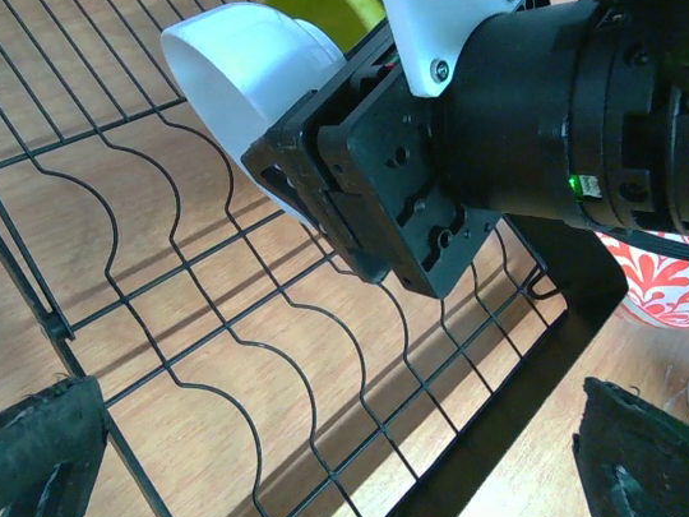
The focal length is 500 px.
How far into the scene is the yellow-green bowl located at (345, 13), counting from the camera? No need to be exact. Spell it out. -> Ten inches
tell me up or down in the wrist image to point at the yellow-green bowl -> Up
